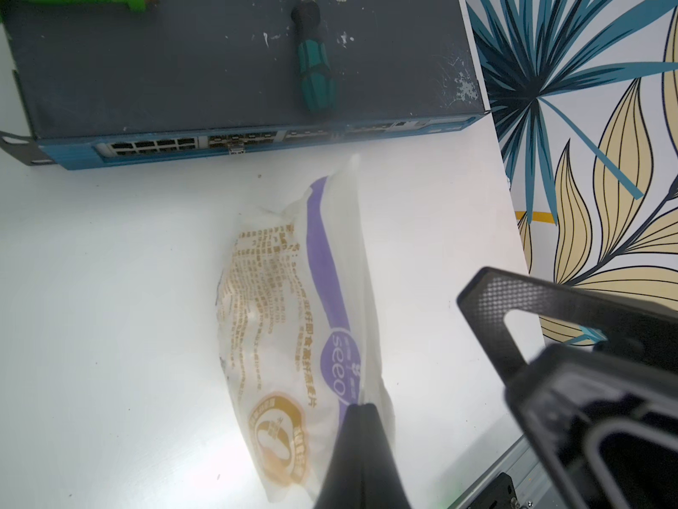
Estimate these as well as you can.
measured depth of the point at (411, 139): 37.2 centimeters
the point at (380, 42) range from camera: 30.9 centimeters
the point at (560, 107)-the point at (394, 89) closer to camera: the point at (394, 89)
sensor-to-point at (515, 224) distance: 44.3 centimeters
